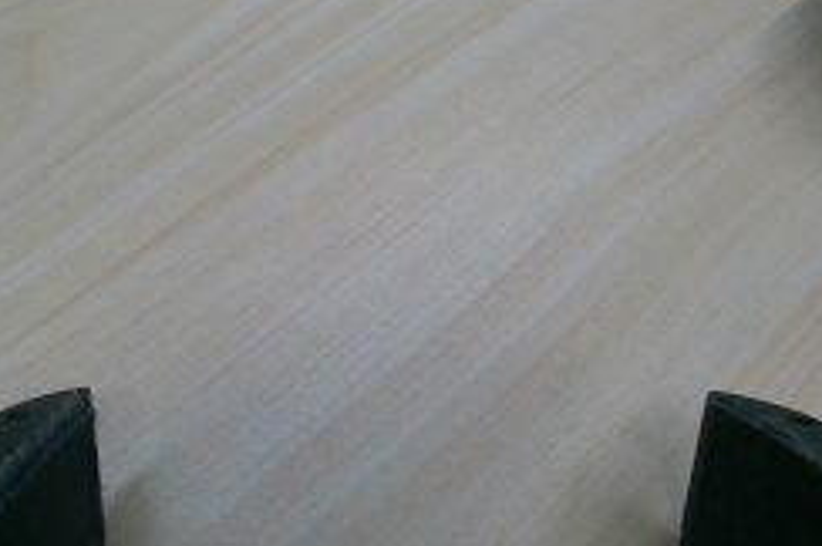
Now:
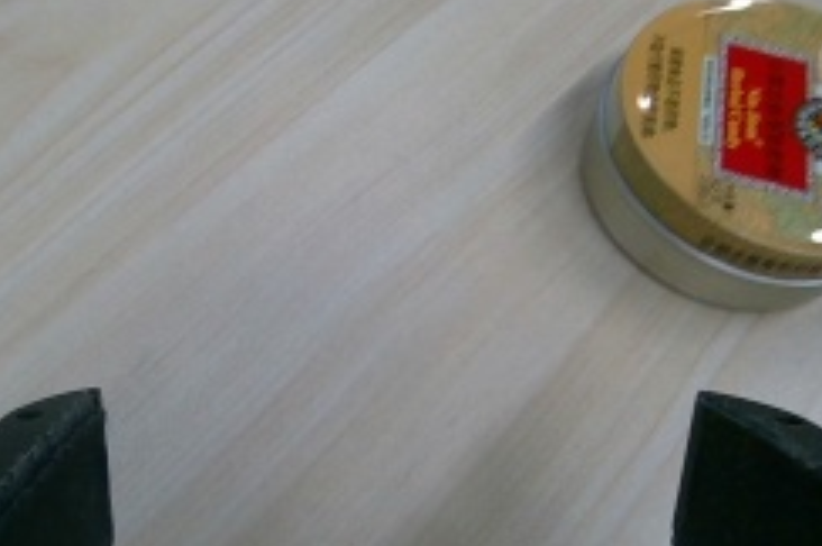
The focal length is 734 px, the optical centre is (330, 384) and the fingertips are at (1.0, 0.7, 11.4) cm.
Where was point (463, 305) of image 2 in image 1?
[710, 197]
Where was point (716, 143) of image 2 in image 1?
out of view
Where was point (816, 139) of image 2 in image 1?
out of view
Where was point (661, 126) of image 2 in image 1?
out of view
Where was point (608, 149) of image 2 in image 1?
out of view
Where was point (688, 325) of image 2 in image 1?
out of view
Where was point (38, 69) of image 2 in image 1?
out of view
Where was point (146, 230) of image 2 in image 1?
[343, 113]
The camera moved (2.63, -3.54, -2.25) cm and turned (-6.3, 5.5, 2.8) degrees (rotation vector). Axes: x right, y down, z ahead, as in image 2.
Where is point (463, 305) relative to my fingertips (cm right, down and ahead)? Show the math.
Match in image 1: (710, 197)
Lens distortion: small
Corrected for the turn = (710, 197) rotated by (6.3, -5.5, -2.8) degrees = (625, 102)
Disparity in y = 102 - 305 = -203 px
Pixels from centre = 102 - 384 = -282 px
Depth = (focal length · move down - pixels from centre · move ahead) / disparity = (734 · (-3.54) - (-282) · (-2.25)) / (-203) = (-2598.36 - 634.5) / (-203) = -3232.86 / (-203) = 15.9 cm
Right of the camera = (x - centre x) · depth / focal length = (463 - 330) · 15.9 / 734 = 2.9 cm
Down from the camera = (y - centre y) · depth / focal length = (305 - 384) · 15.9 / 734 = -1.7 cm
Offset = (right, down, depth) - fingertips = (2.9, -1.7, 15.9) - (1.0, 0.7, 11.4) = (1.9, -2.4, 4.5) cm
Between the fingers? no
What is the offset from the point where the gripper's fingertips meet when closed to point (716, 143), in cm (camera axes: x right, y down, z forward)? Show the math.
Match in image 1: out of view, so can't triangulate
Depth by eye ≈ 14.9 cm
Right of the camera = (x - centre x) · depth / focal length = (716 - 330) · 14.9 / 734 = 7.8 cm
Down from the camera = (y - centre y) · depth / focal length = (143 - 384) · 14.9 / 734 = -4.9 cm
Offset = (right, down, depth) - fingertips = (7.8, -4.9, 14.9) - (1.0, 0.7, 11.4) = (6.8, -5.6, 3.5) cm
Between the fingers? no
